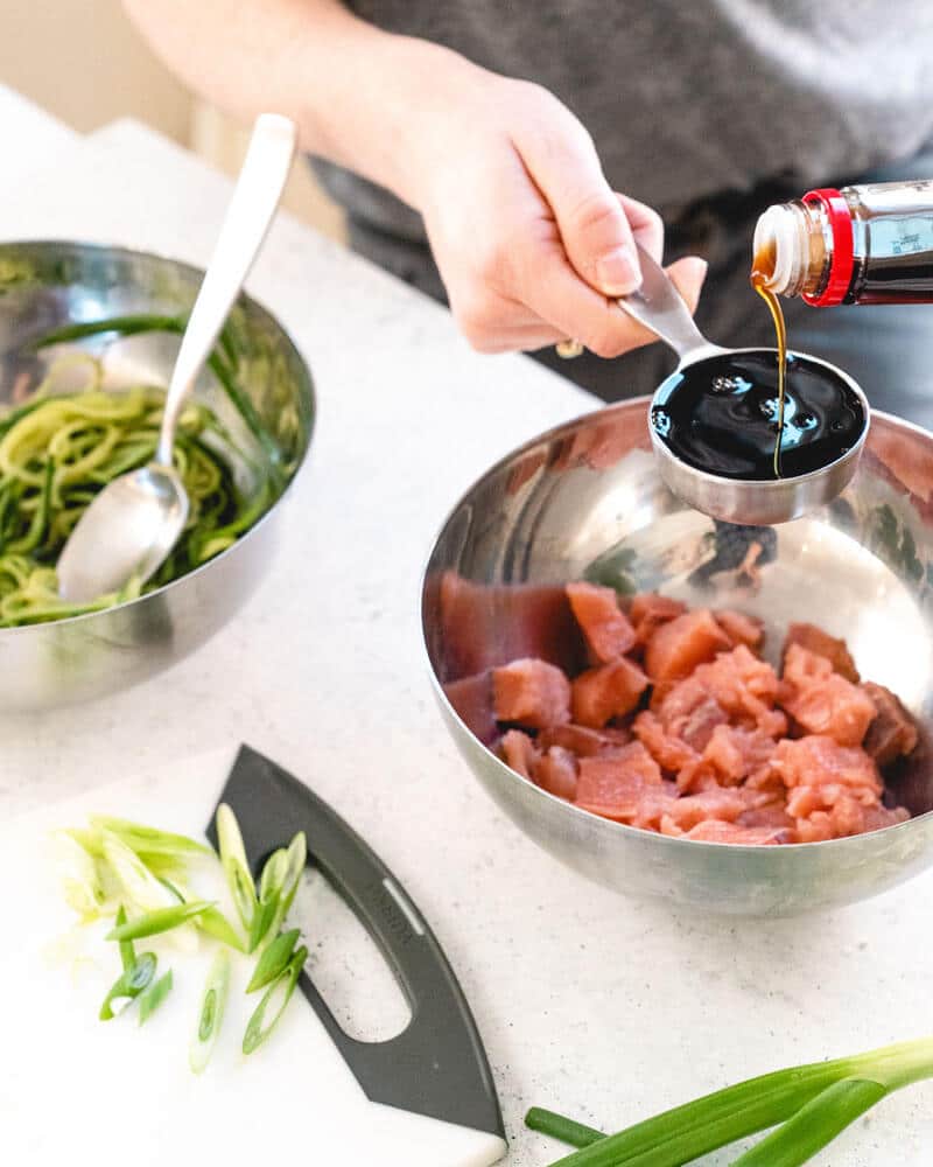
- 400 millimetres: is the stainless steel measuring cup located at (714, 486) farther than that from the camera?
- Yes
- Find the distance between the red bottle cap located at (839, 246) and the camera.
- Around 590 millimetres
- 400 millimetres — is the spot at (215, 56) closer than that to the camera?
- No
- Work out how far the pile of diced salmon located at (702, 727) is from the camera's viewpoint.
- Around 687 millimetres
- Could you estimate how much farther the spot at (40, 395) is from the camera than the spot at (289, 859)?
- Around 160 millimetres
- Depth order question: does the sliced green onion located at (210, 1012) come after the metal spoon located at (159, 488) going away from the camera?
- No
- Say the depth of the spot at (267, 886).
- Around 661 millimetres
